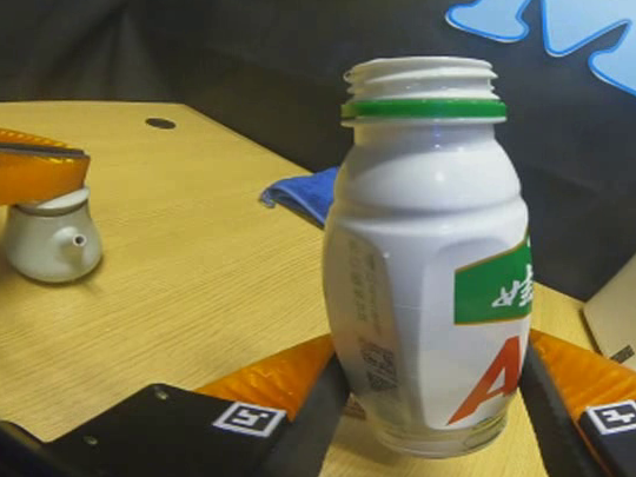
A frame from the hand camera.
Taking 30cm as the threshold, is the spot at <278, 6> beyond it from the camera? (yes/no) yes
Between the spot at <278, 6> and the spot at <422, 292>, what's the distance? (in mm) 677mm
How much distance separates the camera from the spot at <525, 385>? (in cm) 10.4cm
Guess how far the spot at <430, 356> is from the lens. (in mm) 90mm
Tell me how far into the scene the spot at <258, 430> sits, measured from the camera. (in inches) 3.0in
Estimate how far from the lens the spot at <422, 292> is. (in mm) 83mm
